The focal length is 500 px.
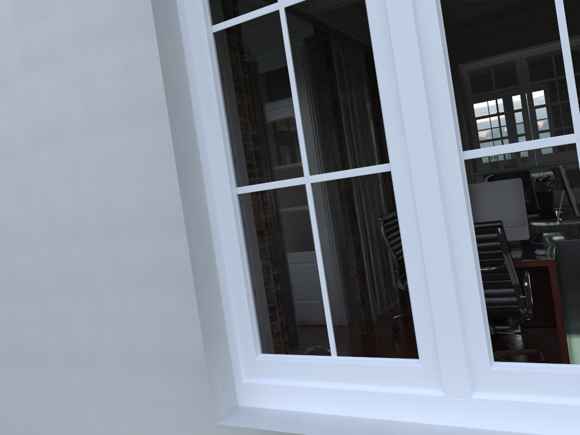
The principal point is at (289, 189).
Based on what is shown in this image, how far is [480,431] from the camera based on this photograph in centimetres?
131

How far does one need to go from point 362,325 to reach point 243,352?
2.92m

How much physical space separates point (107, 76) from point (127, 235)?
0.66 m

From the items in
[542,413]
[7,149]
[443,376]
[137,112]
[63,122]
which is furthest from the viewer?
[7,149]

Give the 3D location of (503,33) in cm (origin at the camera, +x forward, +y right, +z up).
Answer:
(626, 267, 195)

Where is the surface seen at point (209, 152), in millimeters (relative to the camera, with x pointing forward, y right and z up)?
(1684, -269, 126)

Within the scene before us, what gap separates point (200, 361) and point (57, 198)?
3.28ft

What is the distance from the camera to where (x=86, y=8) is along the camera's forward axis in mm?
2088

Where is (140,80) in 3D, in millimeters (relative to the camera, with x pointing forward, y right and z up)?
(1979, -591, 429)

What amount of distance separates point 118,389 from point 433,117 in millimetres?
1761

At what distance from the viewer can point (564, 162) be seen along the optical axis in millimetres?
6285

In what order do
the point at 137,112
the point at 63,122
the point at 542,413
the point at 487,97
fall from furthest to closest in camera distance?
the point at 487,97 > the point at 63,122 > the point at 137,112 > the point at 542,413

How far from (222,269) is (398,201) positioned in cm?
65

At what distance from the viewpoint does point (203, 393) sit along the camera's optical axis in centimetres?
195

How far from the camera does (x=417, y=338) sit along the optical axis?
1402mm

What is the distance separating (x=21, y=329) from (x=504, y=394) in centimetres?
222

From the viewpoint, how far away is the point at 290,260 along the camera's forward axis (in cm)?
504

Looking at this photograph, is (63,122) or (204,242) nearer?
(204,242)

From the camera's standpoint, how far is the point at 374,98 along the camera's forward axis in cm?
554

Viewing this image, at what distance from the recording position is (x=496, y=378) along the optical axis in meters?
1.31

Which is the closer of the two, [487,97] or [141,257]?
[141,257]

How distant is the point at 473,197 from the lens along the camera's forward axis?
3.54 metres
